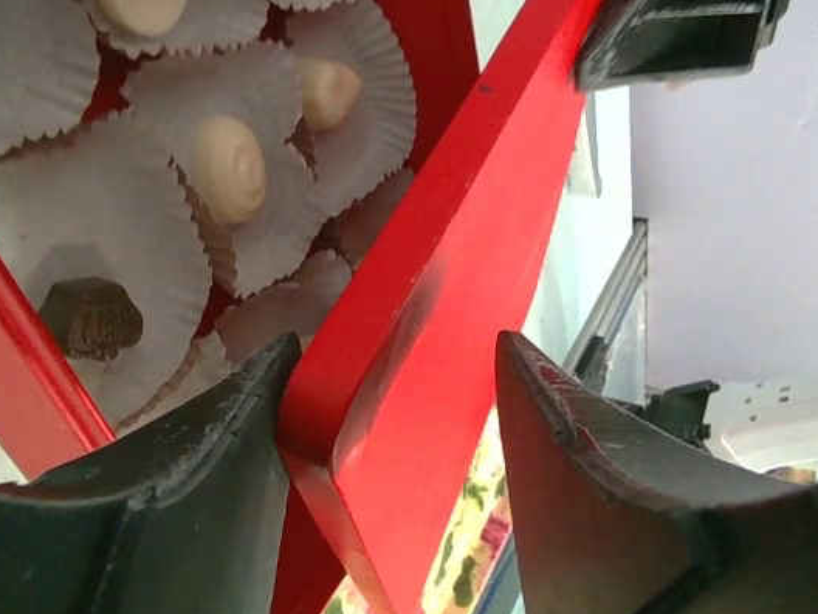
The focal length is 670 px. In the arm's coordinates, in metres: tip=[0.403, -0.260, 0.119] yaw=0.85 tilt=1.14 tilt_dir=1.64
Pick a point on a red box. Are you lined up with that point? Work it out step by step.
Red box: at (389, 391)
Where the gripper would land, going straight down: (395, 340)
Gap right in the image: about -0.014 m
Gap up in the image: about -0.005 m
Image right, in the arm's axes = (cos(yaw), sin(yaw)) = (cos(0.85), sin(0.85)) = (0.660, 0.751)
Image up, in the arm's axes = (-sin(yaw), cos(yaw)) = (-0.751, 0.660)
Move = gap right * image right + gap up * image up = -0.014 * (0.660, 0.751) + (-0.005) * (-0.751, 0.660) = (-0.005, -0.014) m
Target = tip + move = (0.403, -0.260) + (-0.005, -0.014) = (0.398, -0.274) m
Length of the move = sqrt((-0.005)^2 + (-0.014)^2) = 0.015 m
Lined up (within 0.02 m)? 0.015 < 0.02, so yes
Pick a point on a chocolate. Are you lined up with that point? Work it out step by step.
Chocolate: at (89, 313)
Where the gripper would land, going straight down: (395, 340)
Gap right in the image: about -0.014 m
Gap up in the image: about -0.004 m
Image right, in the arm's axes = (cos(yaw), sin(yaw)) = (cos(0.85), sin(0.85)) = (0.660, 0.751)
Image up, in the arm's axes = (-sin(yaw), cos(yaw)) = (-0.751, 0.660)
Move = gap right * image right + gap up * image up = -0.014 * (0.660, 0.751) + (-0.004) * (-0.751, 0.660) = (-0.006, -0.013) m
Target = tip + move = (0.403, -0.260) + (-0.006, -0.013) = (0.397, -0.273) m
Length of the move = sqrt((-0.006)^2 + (-0.013)^2) = 0.014 m
Lined up (within 0.02 m)? 0.014 < 0.02, so yes
